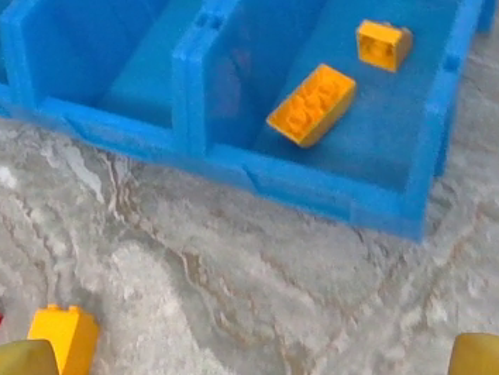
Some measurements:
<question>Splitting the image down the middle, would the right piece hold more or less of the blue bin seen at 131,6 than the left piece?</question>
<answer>less</answer>
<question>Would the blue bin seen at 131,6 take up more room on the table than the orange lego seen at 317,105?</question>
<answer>yes</answer>
